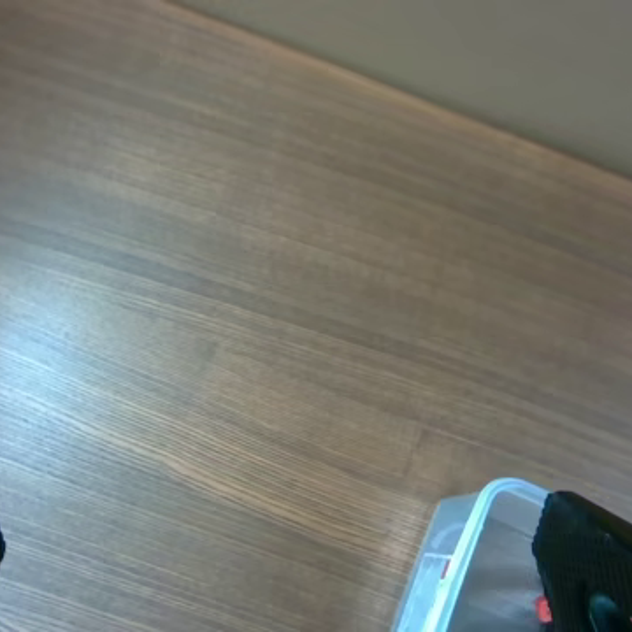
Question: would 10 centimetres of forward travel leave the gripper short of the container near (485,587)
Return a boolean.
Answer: true

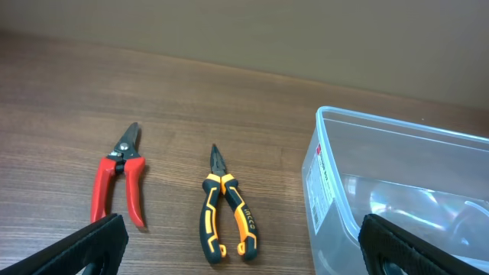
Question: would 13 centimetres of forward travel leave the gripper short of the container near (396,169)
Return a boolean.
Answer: true

